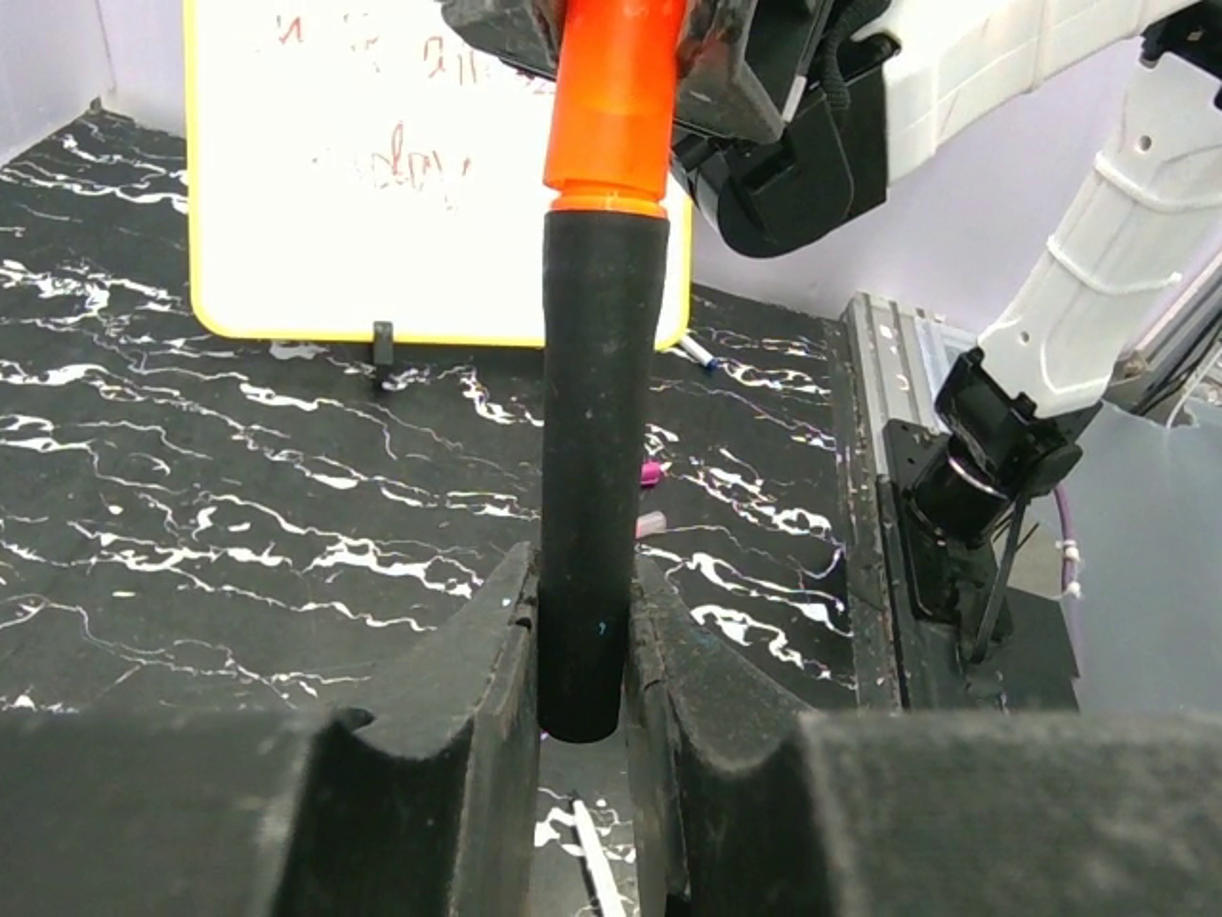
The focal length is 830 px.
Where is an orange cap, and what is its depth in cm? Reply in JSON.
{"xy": [619, 42], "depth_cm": 9.8}
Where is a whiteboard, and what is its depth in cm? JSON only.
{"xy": [371, 199], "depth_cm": 56.4}
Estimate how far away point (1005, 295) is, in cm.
80.1
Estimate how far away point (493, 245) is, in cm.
59.0
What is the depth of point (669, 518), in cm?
55.6
